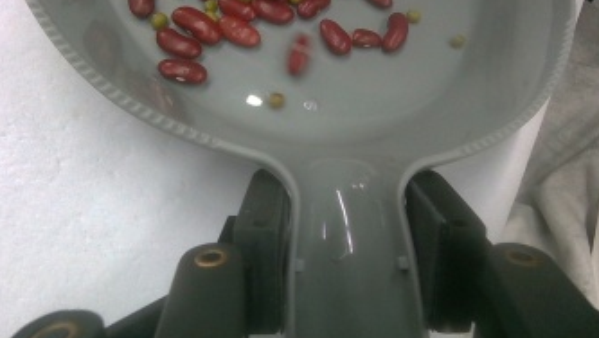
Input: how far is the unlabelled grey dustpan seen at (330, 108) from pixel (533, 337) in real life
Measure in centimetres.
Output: 8.1
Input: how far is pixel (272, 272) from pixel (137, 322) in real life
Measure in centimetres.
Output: 2.5
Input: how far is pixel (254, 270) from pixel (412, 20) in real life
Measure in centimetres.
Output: 11.1
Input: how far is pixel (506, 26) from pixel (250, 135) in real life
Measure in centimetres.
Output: 9.5
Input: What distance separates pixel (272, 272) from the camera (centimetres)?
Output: 7.5
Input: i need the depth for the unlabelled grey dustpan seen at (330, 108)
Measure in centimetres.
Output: 11.8
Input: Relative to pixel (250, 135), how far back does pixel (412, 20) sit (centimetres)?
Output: 3.9
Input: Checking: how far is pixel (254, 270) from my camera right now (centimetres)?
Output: 7.5
